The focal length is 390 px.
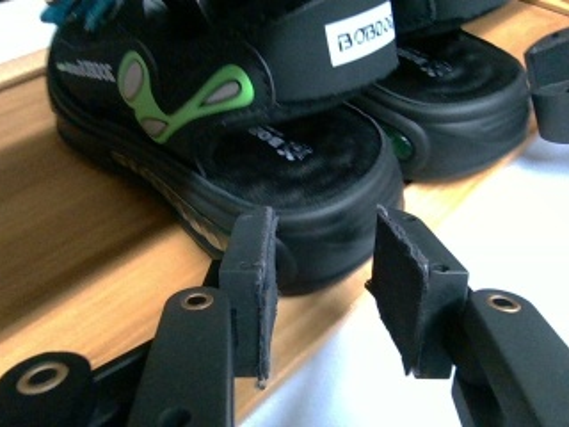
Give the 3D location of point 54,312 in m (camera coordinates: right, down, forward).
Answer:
(-0.076, 0.033, 0.128)

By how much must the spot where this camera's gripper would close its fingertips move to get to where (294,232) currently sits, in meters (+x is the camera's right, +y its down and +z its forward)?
(-0.009, -0.002, -0.004)

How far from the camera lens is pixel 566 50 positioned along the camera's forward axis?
15.0 centimetres

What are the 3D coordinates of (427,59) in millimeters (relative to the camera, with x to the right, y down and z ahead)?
(58, -62, 155)

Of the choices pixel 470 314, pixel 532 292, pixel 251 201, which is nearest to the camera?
pixel 470 314

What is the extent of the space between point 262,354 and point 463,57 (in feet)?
0.470

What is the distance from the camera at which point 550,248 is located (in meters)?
0.145

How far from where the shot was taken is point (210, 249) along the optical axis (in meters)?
0.125

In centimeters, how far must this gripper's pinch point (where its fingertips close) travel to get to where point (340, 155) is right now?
2.8

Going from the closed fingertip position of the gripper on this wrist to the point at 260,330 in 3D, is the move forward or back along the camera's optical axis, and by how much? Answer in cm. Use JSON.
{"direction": "back", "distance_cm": 4.1}

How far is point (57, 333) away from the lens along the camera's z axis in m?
0.123

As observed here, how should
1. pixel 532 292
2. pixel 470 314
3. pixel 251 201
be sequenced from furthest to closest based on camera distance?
pixel 532 292, pixel 251 201, pixel 470 314

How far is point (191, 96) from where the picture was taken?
0.345ft

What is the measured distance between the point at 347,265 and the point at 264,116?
0.053 m

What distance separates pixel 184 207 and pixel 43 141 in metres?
0.100

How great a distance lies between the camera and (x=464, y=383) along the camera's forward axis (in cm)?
6.7

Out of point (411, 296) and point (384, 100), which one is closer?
point (411, 296)

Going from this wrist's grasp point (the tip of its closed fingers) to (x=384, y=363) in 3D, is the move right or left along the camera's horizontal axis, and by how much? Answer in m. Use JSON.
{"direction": "right", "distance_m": 0.020}

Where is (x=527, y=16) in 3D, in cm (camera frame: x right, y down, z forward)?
(15.8, -12.8, 24.6)

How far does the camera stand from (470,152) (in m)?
0.139

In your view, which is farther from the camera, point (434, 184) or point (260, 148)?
point (434, 184)

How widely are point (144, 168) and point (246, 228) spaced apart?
0.234ft

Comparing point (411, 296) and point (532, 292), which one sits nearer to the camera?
point (411, 296)

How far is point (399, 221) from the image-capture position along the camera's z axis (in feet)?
0.286

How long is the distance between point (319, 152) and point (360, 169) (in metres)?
0.015

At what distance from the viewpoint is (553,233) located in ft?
0.488

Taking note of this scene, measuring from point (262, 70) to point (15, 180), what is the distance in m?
0.133
